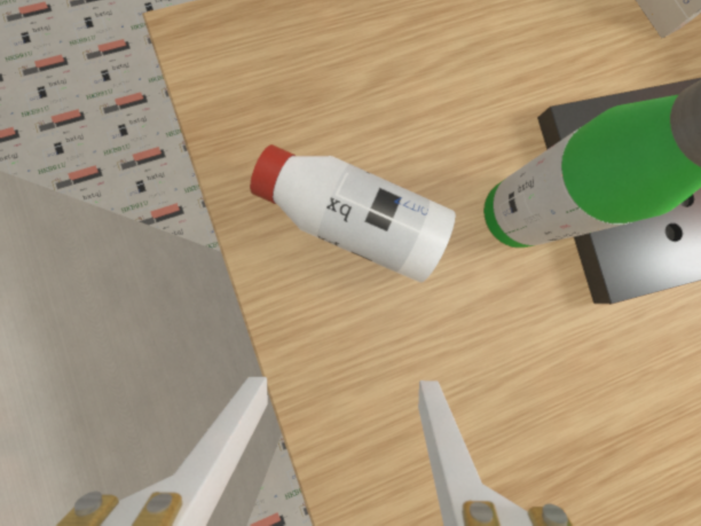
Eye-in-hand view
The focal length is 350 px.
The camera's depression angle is 84 deg.
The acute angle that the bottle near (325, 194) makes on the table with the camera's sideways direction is 24 deg.
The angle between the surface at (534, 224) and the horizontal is 90 deg.
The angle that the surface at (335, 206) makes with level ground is 20 deg.
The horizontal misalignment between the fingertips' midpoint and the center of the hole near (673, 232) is 0.22m.
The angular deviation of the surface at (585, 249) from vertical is 0 deg.
